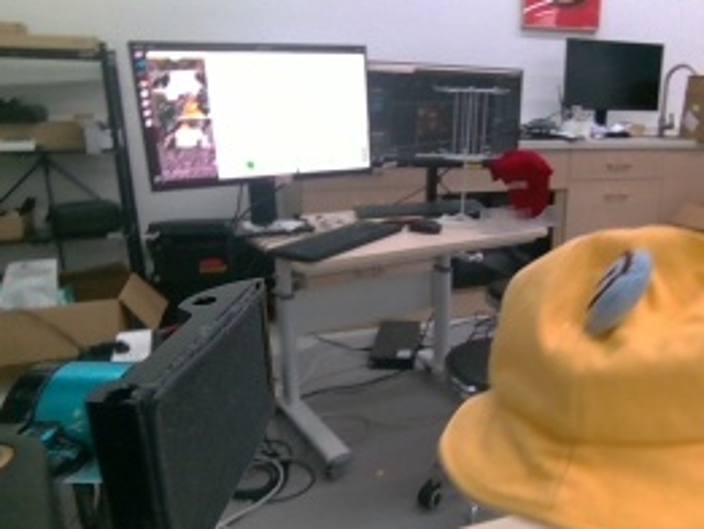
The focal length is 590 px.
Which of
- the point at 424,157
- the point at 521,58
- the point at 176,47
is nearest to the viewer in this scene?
the point at 176,47

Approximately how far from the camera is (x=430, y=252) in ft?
5.037

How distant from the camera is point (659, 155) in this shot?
287.3cm

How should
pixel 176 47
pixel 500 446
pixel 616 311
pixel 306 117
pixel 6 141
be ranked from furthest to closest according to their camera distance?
pixel 6 141
pixel 306 117
pixel 176 47
pixel 500 446
pixel 616 311

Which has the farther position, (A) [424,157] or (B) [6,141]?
(B) [6,141]

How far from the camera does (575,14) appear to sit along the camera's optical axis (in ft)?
10.119

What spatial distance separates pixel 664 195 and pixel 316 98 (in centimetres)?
215.5

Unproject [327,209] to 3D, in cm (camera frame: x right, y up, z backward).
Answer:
(-9.5, 23.8, -258.6)

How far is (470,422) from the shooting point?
30.7 cm

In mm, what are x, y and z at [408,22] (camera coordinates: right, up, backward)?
(289, 1199, -2935)

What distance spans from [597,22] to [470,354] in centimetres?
255.6

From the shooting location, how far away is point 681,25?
3.184 metres

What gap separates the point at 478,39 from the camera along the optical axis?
3029 mm

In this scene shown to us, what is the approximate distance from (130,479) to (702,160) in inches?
137.47

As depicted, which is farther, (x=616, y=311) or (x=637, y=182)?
(x=637, y=182)

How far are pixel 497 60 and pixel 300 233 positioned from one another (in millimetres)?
1958

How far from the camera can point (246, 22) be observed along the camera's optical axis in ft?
9.223

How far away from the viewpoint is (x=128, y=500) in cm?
7.1

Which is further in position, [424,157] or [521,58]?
[521,58]

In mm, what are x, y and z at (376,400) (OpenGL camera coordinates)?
(90, -479, -2054)

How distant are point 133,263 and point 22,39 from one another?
963 millimetres

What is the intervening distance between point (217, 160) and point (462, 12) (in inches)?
75.16

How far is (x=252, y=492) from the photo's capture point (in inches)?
62.53
